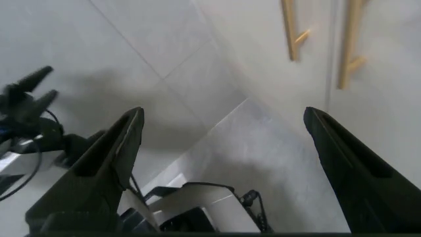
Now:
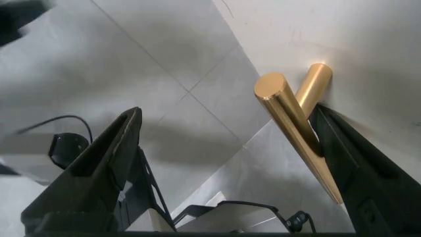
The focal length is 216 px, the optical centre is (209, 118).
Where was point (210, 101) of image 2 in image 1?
[182, 90]
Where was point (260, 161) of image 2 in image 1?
[223, 147]
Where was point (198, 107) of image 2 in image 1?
[170, 94]
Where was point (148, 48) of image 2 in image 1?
[128, 35]
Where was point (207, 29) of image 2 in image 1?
[185, 23]
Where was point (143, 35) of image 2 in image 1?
[125, 22]
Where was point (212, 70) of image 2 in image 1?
[187, 61]
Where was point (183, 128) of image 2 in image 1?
[154, 113]
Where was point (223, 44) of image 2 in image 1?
[199, 38]
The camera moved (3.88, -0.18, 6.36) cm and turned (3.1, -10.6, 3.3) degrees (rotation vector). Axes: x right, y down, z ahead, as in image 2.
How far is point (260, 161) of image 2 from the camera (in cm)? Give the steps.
In image 1: (223, 147)
Lens distortion: small
Without the rotation = (223, 147) rotated by (-3.1, 10.6, -3.3) degrees = (266, 158)
Parallax in x = 266 - 260 = 6 px, too small to triangulate
Depth by eye: about 84.3 cm
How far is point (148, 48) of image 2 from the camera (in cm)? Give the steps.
In image 1: (128, 35)
Lens distortion: small
Without the rotation = (128, 35) rotated by (-3.1, 10.6, -3.3) degrees = (168, 55)
Parallax in x = 168 - 148 = 20 px
Pixels from centre = 168 - 209 = -41 px
Depth = (focal length * move right - pixels from centre * move ahead) / parallax = (216 * 3.88 - (-41) * 6.36) / 20 = (838.08 - (-260.76)) / 20 = 1098.84 / 20 = 54.9 cm
